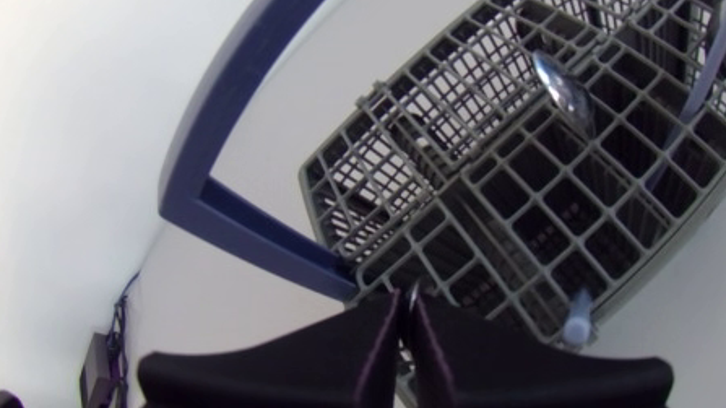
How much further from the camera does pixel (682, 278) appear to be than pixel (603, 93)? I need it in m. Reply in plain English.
From the viewpoint, pixel (682, 278) is farther than pixel (603, 93) by approximately 0.038 meters.
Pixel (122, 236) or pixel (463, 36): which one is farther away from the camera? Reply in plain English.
Of pixel (122, 236) and pixel (463, 36), the more remote from the camera is pixel (122, 236).
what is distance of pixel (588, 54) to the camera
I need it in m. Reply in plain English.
Relative to the camera, pixel (588, 54) sits at a depth of 0.117 meters.
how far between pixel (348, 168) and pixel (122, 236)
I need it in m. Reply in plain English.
The Euclidean distance from pixel (348, 168) to pixel (122, 236) measures 0.627 meters.
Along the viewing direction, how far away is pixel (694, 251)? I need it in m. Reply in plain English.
From the look of it, pixel (694, 251) is 0.152 meters from the camera.
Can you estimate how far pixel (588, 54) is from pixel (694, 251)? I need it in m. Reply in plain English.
distance from pixel (694, 251) to pixel (588, 54) is roughly 0.144 meters
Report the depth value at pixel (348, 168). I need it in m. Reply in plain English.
Pixel (348, 168) is at a depth of 0.182 meters.
